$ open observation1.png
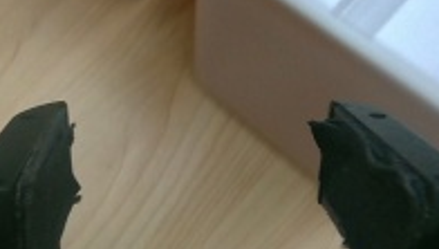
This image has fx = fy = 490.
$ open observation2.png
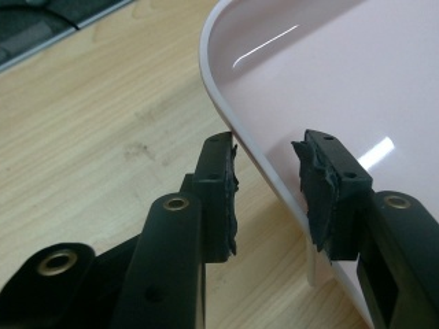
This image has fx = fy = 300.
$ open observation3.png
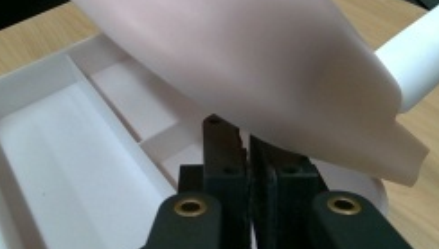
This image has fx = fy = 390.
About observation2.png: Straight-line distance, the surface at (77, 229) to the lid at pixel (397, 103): 0.230 meters.
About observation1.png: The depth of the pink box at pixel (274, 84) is 0.242 meters.
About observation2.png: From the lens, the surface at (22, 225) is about 0.228 meters away.
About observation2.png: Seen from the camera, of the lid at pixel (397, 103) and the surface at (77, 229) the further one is the surface at (77, 229).
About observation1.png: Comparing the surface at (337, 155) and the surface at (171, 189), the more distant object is the surface at (171, 189).
